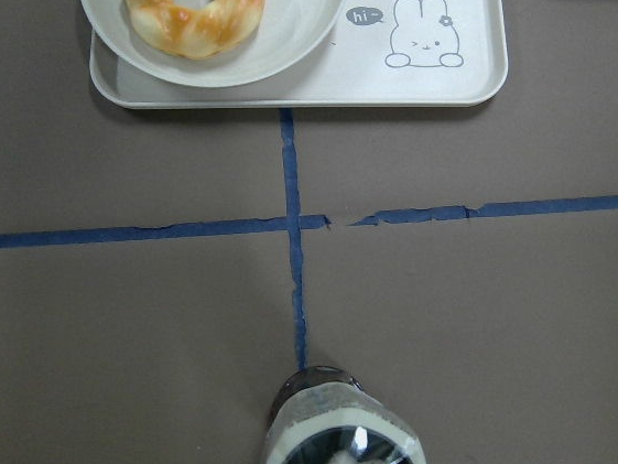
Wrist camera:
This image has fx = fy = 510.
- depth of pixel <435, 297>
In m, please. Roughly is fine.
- The camera is 0.36 meters from pixel <435, 297>.
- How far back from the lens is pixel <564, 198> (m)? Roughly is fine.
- 0.37 meters or so.
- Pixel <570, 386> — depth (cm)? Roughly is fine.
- Its depth is about 35 centimeters.
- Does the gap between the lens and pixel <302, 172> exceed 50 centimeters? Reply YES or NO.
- NO
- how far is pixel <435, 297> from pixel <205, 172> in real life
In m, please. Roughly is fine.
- I'd say 0.19 meters.
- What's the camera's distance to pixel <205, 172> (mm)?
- 369 millimeters.
